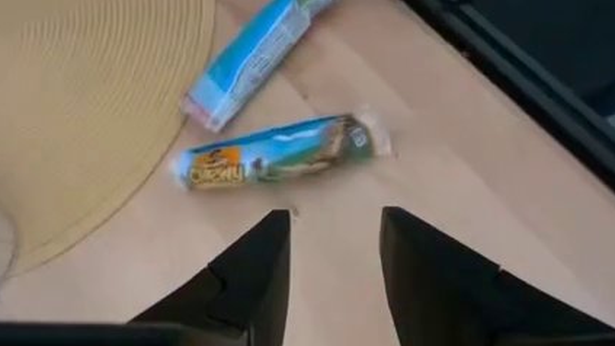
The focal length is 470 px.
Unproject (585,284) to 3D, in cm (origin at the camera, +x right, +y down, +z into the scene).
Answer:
(14.9, 6.0, 26.5)

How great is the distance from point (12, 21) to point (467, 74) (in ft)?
1.16

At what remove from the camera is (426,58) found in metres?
0.32

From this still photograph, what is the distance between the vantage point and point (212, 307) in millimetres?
62

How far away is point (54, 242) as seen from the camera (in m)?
0.30

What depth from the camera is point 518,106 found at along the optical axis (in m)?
0.30

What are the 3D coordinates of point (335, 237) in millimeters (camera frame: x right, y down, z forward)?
(16, 38, 286)

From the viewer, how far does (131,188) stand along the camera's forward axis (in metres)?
0.31

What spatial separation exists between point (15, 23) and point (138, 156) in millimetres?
169

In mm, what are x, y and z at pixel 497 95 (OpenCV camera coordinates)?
(120, -50, 303)

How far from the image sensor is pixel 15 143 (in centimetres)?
32.8

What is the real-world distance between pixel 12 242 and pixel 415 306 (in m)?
0.31

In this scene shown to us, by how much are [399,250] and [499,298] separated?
26mm

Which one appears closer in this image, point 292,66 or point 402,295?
point 402,295

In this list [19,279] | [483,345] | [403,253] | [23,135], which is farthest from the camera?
[23,135]

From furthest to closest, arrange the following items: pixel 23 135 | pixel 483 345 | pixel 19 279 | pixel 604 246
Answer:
pixel 23 135 > pixel 19 279 > pixel 604 246 > pixel 483 345

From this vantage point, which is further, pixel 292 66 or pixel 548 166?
pixel 292 66

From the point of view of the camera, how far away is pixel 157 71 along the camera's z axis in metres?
0.33

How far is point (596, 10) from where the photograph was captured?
431mm

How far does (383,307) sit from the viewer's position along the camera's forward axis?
0.27 metres

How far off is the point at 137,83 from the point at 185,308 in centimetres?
30.1

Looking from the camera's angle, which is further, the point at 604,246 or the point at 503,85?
the point at 503,85

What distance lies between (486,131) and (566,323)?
251 mm
